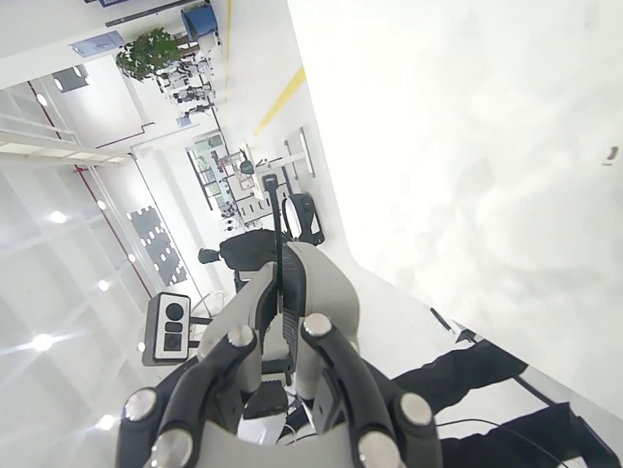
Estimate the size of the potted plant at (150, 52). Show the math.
Physical span ≈ 101.5 cm
Endpoints: (121, 70), (174, 38)
Span in pixels = √((174 - 121)² + (70 - 38)²) = 62 px
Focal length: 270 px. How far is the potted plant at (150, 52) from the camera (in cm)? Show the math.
Depth = focal length × physical span / span in pixels = 270 × 101.5 / 62 = 442.0 cm
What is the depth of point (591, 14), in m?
0.15
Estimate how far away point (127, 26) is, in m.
3.99
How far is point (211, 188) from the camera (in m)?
6.31
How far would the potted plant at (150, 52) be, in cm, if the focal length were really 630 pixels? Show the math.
Depth = focal length × physical span / span in pixels = 630 × 101.5 / 62 = 1031.4 cm
